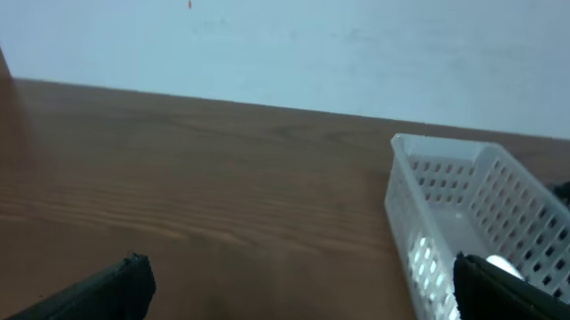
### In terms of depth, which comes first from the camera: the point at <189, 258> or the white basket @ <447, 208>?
The point at <189, 258>

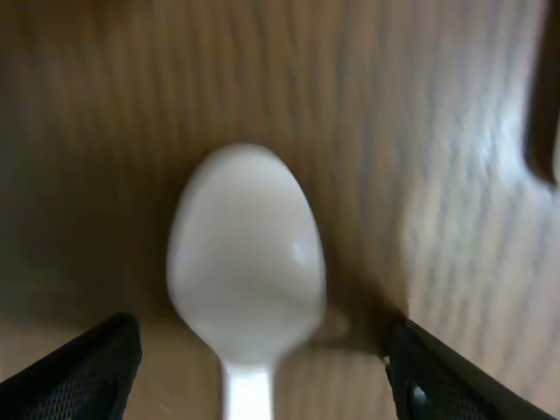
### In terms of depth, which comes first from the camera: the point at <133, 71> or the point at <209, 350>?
The point at <133, 71>

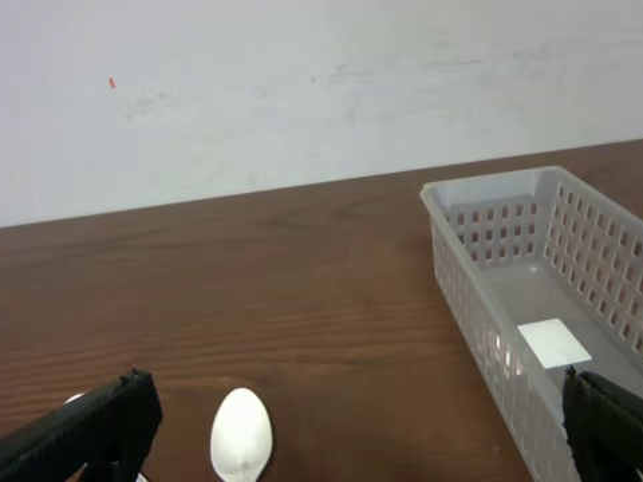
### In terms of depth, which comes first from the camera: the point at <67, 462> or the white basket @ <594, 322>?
The point at <67, 462>

